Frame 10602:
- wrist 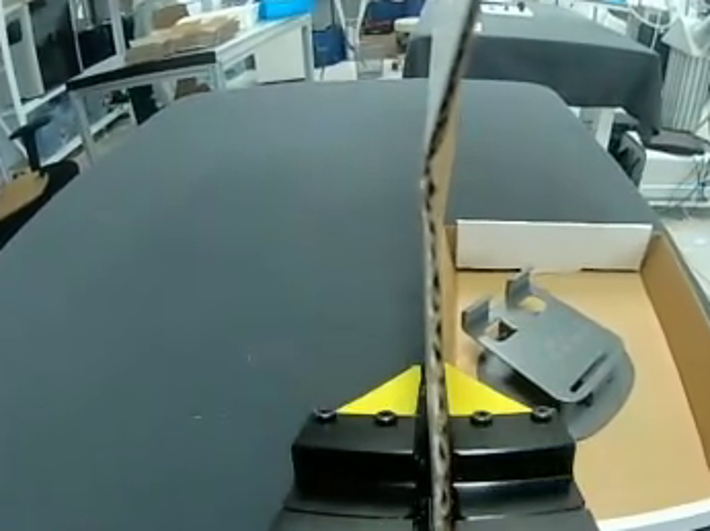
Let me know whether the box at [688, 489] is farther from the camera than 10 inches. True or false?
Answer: False
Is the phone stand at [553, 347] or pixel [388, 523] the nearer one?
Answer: Pixel [388, 523]
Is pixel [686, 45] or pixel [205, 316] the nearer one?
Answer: Pixel [205, 316]
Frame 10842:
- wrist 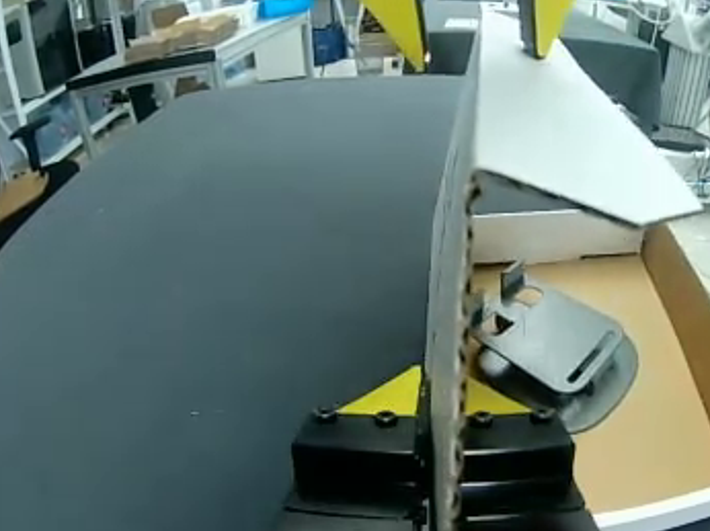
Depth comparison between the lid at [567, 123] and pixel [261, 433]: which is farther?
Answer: Pixel [261, 433]
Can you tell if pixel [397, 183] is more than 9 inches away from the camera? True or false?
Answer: True
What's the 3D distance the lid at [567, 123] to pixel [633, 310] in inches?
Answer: 8.4 inches
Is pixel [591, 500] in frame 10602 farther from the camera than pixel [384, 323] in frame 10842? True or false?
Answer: False
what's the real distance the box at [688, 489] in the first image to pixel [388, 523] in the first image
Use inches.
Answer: 6.9 inches
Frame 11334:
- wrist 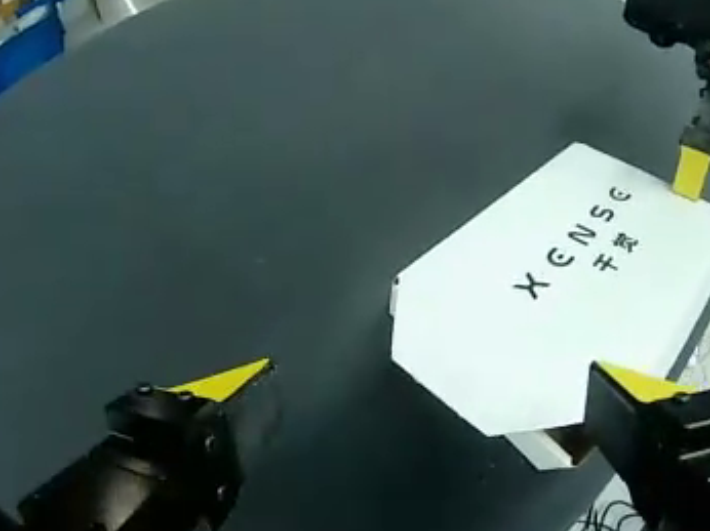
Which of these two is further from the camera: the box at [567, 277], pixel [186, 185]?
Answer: Pixel [186, 185]
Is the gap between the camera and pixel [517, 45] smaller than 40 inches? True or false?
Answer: True
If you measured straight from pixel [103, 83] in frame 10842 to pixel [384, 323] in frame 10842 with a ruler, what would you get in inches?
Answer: 60.7 inches
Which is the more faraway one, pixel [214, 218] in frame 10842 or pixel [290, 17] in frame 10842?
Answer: Pixel [290, 17] in frame 10842
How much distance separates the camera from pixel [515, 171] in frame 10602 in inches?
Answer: 16.0 inches
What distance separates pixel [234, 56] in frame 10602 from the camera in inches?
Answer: 51.7 inches
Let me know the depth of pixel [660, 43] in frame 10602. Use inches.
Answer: 57.0 inches
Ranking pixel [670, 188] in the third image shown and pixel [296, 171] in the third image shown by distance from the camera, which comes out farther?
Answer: Pixel [296, 171] in the third image shown
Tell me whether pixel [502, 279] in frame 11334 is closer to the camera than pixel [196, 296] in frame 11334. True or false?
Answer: True
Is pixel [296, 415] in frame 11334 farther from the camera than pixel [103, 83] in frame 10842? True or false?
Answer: False
